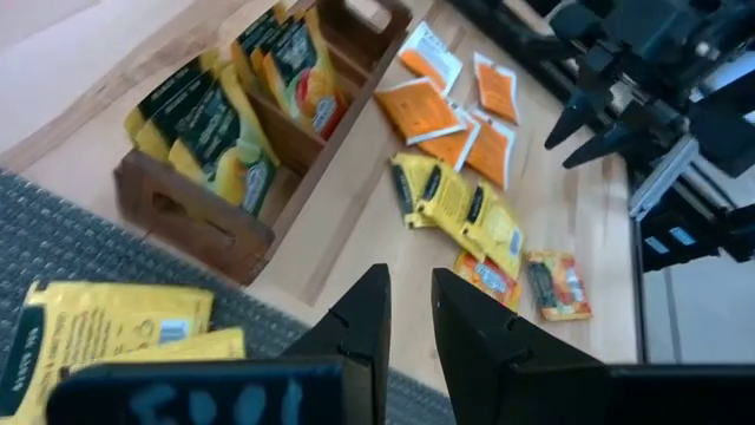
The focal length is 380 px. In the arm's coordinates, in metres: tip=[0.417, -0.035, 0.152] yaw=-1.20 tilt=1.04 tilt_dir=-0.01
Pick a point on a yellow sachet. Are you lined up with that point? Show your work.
Yellow sachet: pixel (112, 319)
Going straight down, the gripper lands at: (266, 368)
Gap right in the picture ~ -0.077 m
Gap up in the picture ~ 0.012 m
Picture right, in the arm's axes = (cos(yaw), sin(yaw)) = (cos(-1.20), sin(-1.20)) = (0.362, -0.932)
Picture up, in the arm's axes = (-sin(yaw), cos(yaw)) = (0.932, 0.362)
Move = gap right * picture right + gap up * picture up = -0.077 * (0.362, -0.932) + 0.012 * (0.932, 0.362) = (-0.017, 0.076) m
Target = tip + move = (0.417, -0.035) + (-0.017, 0.076) = (0.400, 0.041) m
Distance to move = sqrt((-0.017)**2 + 0.076**2) = 0.078 m
Lined up (within 0.02 m)? 0.078 >= 0.02, so no
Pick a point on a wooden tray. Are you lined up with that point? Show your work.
Wooden tray: pixel (189, 218)
Going straight down, the gripper lands at: (266, 368)
Gap right in the picture ~ -0.060 m
Gap up in the picture ~ 0.053 m
Picture right, in the arm's axes = (cos(yaw), sin(yaw)) = (cos(-1.20), sin(-1.20)) = (0.362, -0.932)
Picture up, in the arm's axes = (-sin(yaw), cos(yaw)) = (0.932, 0.362)
Move = gap right * picture right + gap up * picture up = -0.060 * (0.362, -0.932) + 0.053 * (0.932, 0.362) = (0.028, 0.075) m
Target = tip + move = (0.417, -0.035) + (0.028, 0.075) = (0.445, 0.040) m
Distance to move = sqrt(0.028**2 + 0.075**2) = 0.080 m
Lined up (within 0.02 m)? 0.080 >= 0.02, so no
